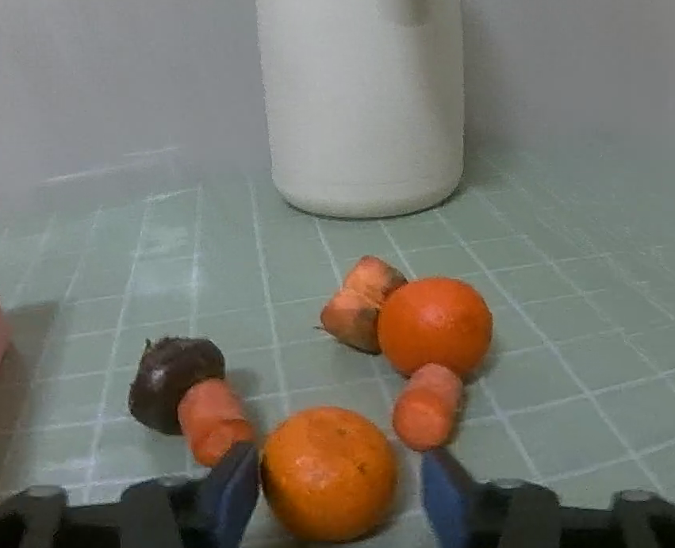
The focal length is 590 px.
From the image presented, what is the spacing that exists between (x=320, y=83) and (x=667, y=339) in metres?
0.224

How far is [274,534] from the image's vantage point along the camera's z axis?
16.1 centimetres

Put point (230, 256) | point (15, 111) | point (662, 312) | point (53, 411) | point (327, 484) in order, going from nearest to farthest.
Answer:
point (327, 484) < point (53, 411) < point (662, 312) < point (230, 256) < point (15, 111)

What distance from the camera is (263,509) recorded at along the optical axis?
6.69 inches

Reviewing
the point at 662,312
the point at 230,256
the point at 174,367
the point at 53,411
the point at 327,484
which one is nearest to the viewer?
the point at 327,484

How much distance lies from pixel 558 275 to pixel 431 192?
105 mm

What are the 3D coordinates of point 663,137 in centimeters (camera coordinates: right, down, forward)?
(32.4, -14.2, 51.8)

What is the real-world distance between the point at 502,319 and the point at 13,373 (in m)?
0.225

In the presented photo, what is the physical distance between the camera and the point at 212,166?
0.479 m

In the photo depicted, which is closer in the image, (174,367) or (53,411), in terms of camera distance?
(174,367)

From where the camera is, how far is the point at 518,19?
1.520ft

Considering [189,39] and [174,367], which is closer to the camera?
[174,367]

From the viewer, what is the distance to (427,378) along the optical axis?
0.631 ft

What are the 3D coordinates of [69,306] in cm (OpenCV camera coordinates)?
(-14.4, 1.6, 29.4)

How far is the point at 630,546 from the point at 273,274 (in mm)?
252

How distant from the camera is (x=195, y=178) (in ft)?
1.521

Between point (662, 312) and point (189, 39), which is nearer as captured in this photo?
point (662, 312)

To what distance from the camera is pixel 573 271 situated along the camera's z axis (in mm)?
288

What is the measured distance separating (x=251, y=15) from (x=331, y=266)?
243 mm

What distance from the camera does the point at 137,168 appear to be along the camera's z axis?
47.0 cm

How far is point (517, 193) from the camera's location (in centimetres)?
39.0

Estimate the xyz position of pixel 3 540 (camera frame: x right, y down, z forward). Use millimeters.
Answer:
(-55, 42, 78)

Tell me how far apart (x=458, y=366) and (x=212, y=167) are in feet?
1.102
